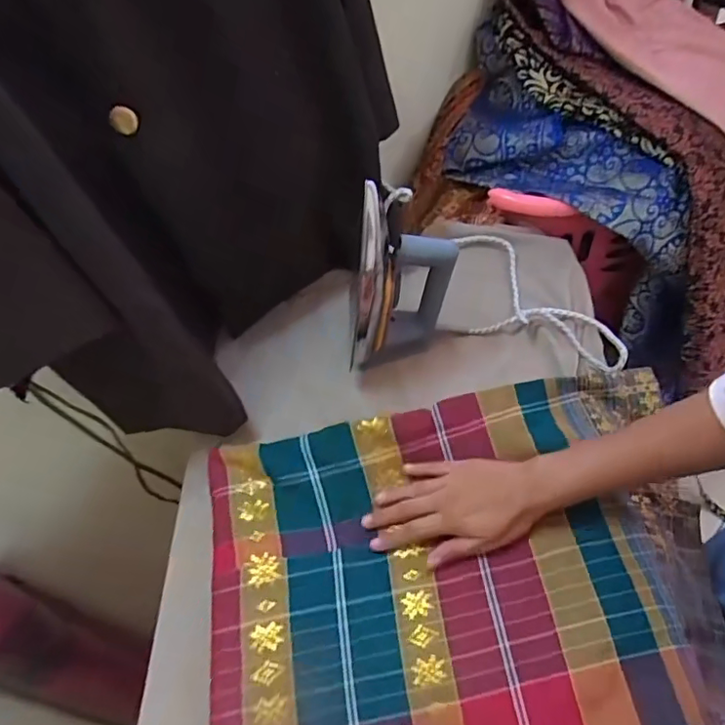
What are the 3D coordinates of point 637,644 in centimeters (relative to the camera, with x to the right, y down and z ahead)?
(21.2, 21.5, 38.9)

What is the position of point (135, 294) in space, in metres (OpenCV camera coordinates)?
(-0.176, -0.055, 0.461)

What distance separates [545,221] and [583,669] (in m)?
0.516

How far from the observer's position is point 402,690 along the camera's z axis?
17.20 inches

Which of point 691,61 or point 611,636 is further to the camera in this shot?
point 691,61

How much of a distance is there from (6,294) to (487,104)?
612mm

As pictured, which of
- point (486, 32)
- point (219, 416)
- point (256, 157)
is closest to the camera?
point (256, 157)

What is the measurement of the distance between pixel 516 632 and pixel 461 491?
12.5cm

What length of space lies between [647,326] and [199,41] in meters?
0.657

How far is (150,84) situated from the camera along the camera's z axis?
434mm

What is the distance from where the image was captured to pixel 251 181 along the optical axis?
0.514 m

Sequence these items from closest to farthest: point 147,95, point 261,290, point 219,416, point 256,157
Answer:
point 147,95, point 256,157, point 219,416, point 261,290

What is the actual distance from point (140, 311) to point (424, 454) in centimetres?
28.2

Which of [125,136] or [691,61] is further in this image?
[691,61]

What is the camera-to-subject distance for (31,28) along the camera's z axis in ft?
1.310

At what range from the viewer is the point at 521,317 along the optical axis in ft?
1.925

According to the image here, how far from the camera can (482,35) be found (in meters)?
0.724

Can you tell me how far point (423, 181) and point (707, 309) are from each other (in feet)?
1.411

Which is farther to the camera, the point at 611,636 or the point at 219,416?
the point at 219,416

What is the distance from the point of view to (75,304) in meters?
0.442

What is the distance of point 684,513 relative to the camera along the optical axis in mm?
485

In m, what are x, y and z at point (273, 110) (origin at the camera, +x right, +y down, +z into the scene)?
(-0.068, -0.206, 0.456)

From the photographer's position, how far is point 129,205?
522 mm
